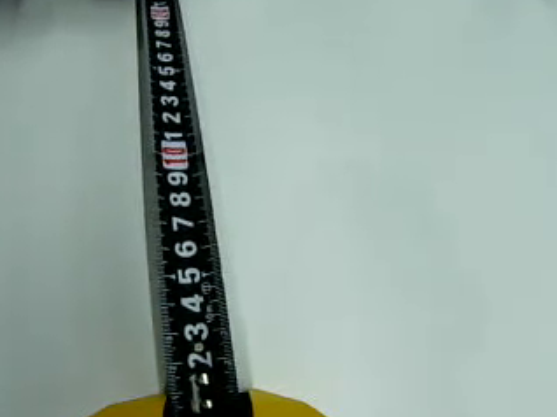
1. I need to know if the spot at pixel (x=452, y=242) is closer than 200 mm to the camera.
Yep
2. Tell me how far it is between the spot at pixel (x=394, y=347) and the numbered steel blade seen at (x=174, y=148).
Approximately 121 mm
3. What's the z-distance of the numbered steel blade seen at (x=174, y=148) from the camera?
Approximately 138 mm
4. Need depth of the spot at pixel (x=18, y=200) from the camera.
Approximately 137 mm
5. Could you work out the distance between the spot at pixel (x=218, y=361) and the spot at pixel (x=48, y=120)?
Approximately 141 mm
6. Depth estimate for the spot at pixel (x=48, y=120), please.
Approximately 155 mm
